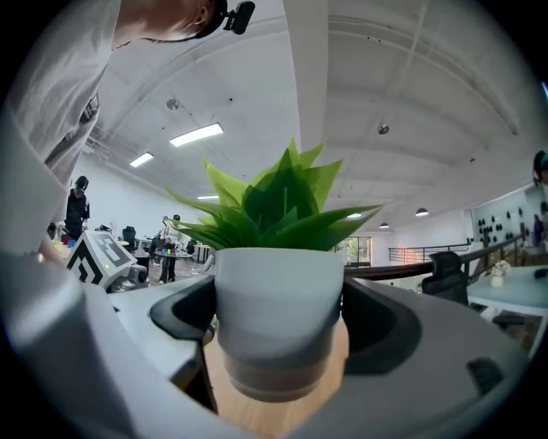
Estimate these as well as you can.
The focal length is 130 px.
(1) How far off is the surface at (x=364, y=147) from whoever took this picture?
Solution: 279 centimetres
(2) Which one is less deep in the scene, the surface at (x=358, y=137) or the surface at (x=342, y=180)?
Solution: the surface at (x=358, y=137)
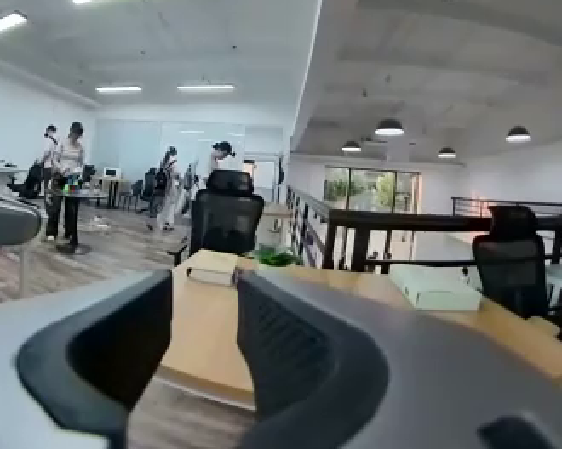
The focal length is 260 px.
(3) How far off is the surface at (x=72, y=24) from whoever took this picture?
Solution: 251 centimetres
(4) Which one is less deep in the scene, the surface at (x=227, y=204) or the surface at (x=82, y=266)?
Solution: the surface at (x=227, y=204)
